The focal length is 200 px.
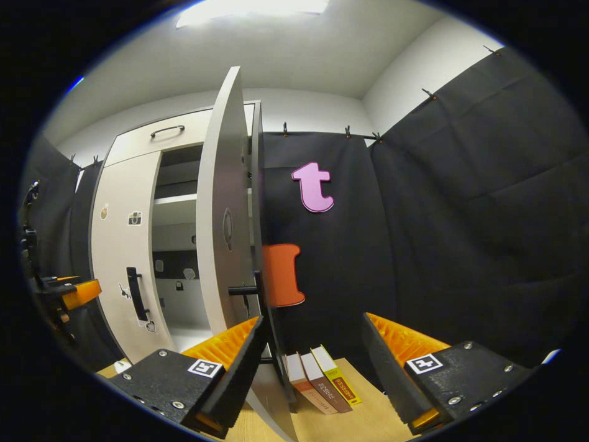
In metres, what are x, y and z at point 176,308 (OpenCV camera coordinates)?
(-0.488, 0.391, 0.630)

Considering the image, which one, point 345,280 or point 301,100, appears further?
point 301,100

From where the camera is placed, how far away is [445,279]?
1.978 ft

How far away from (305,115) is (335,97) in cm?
69.1

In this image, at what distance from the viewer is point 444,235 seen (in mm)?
639

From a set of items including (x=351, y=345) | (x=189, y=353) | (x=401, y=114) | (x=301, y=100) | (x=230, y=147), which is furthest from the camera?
(x=301, y=100)

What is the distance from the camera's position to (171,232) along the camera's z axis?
0.70m

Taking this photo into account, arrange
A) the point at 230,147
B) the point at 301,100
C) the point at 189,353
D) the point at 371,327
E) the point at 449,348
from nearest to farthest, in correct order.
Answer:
1. the point at 449,348
2. the point at 189,353
3. the point at 371,327
4. the point at 230,147
5. the point at 301,100

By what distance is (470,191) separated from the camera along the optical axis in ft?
1.68

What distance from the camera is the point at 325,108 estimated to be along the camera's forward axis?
1.98 m

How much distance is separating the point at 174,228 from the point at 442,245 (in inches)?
43.26

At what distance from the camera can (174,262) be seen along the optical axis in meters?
0.68

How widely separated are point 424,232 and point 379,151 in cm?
66.3

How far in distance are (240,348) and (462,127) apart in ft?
3.17

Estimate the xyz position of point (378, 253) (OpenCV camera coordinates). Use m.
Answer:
(0.427, 0.190, 0.932)

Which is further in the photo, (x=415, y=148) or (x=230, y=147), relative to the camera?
(x=415, y=148)

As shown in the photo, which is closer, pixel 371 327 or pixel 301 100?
pixel 371 327

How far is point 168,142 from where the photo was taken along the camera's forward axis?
448 mm

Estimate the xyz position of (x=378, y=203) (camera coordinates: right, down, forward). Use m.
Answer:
(0.456, -0.111, 1.016)

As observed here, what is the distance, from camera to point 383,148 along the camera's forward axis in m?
1.06

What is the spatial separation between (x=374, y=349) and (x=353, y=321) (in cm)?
89.0

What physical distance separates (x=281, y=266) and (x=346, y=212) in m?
0.45

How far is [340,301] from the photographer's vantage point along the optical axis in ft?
2.80
